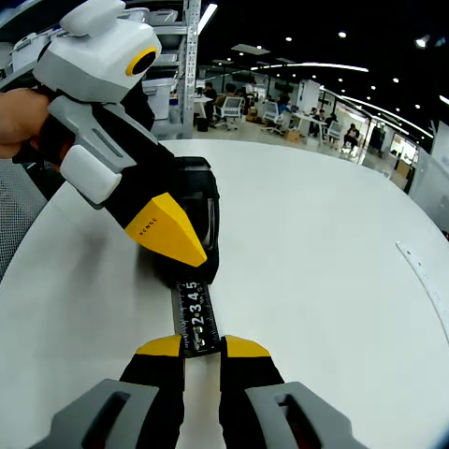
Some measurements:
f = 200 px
**Quick one: depth of the black tape measure at <199, 334>?**
0.11 metres

**Is the black tape measure at <199, 334>'s width under 0.0089 metres? Answer yes or no.**
No

